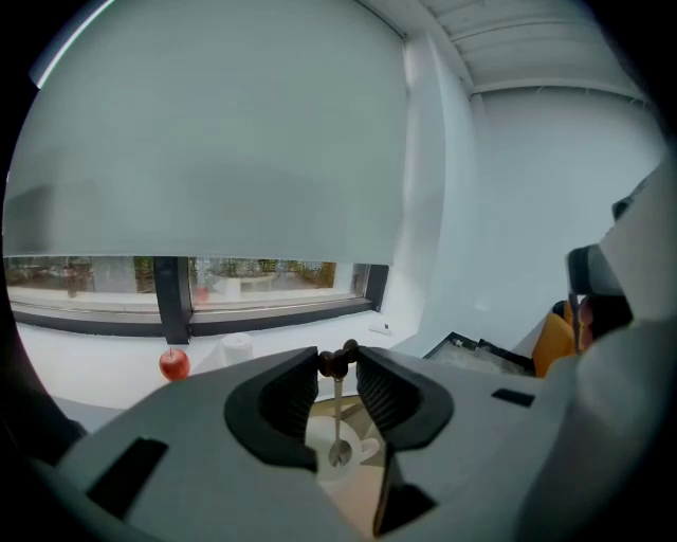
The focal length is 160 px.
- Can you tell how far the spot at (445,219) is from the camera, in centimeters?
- The spot at (445,219) has a depth from the camera of 63.0 cm.
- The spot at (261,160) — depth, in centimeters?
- Seen from the camera, the spot at (261,160) lies at a depth of 36.1 cm.
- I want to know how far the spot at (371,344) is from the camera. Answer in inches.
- Measured from the camera, the spot at (371,344) is 22.8 in away.
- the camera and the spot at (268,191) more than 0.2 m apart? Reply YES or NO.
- YES.
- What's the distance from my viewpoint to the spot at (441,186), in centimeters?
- Relative to the camera, the spot at (441,186) sits at a depth of 59.1 cm.
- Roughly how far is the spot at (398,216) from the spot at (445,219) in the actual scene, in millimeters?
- Between the spot at (398,216) and the spot at (445,219), the distance is 225 mm.
